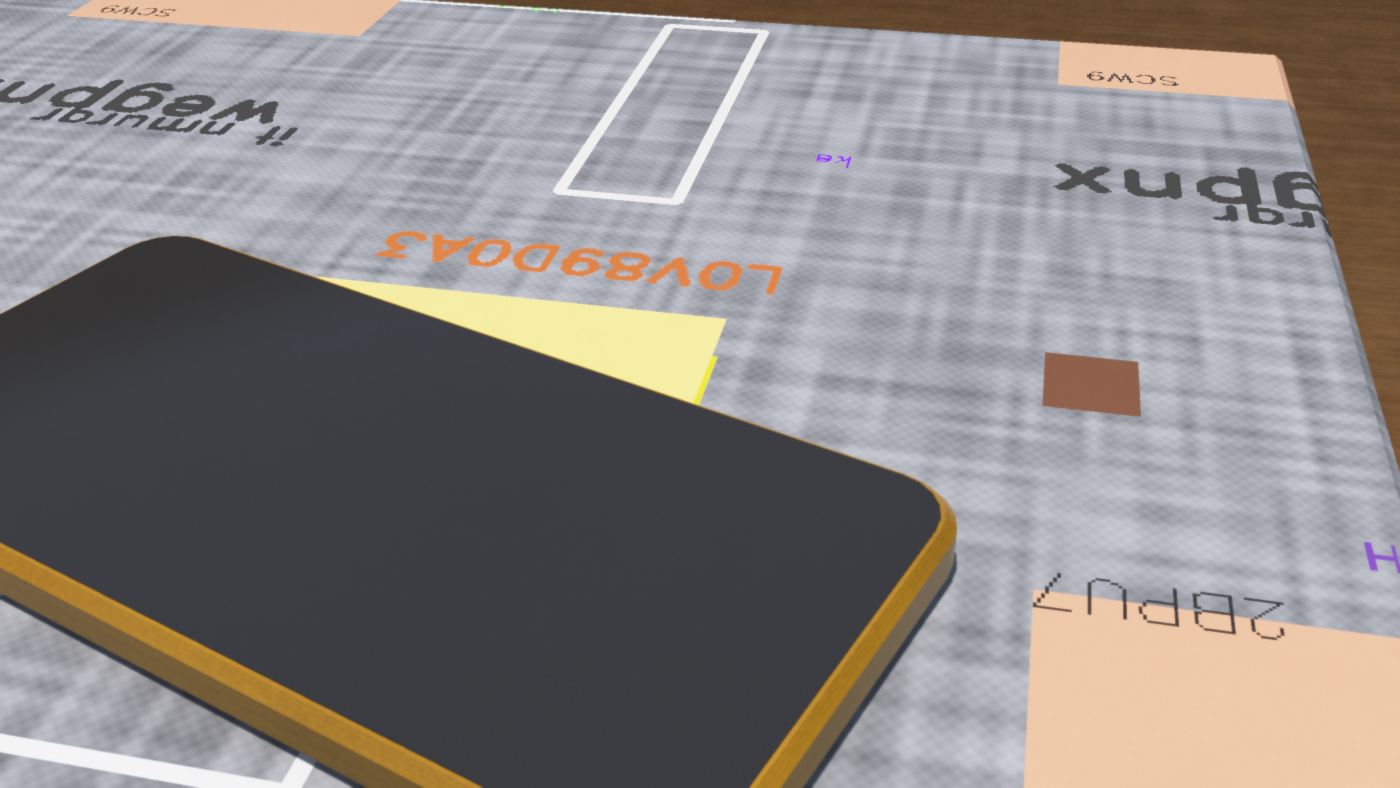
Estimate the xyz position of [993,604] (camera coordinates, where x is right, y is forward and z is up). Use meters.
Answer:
(0.035, 0.172, -0.025)

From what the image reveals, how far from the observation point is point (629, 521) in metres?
0.172

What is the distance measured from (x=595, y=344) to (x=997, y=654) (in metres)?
0.084

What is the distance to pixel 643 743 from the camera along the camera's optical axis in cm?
14.4

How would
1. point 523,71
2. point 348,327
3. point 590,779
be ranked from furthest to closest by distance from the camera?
point 523,71 > point 348,327 > point 590,779

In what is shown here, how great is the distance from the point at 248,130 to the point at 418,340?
106mm

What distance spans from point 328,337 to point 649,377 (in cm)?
4.7

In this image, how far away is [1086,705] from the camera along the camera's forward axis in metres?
0.158

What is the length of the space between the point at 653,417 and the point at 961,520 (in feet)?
0.138

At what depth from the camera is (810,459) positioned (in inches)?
7.16

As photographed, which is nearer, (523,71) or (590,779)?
(590,779)

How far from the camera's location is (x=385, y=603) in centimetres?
16.1

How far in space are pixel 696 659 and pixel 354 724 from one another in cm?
3.6

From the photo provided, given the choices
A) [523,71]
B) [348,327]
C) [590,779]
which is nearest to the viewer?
[590,779]

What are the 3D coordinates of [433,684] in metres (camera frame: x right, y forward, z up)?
(-0.028, 0.151, -0.030)

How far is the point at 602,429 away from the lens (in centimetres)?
18.8

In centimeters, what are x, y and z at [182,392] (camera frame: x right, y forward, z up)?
(-7.0, 19.7, 0.0)

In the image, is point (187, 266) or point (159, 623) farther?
point (187, 266)

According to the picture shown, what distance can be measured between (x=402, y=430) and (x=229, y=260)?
5.8 cm

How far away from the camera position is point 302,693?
15.0cm

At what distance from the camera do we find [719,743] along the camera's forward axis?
0.144 meters

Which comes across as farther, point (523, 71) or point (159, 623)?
point (523, 71)

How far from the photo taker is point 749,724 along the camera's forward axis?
0.146 m
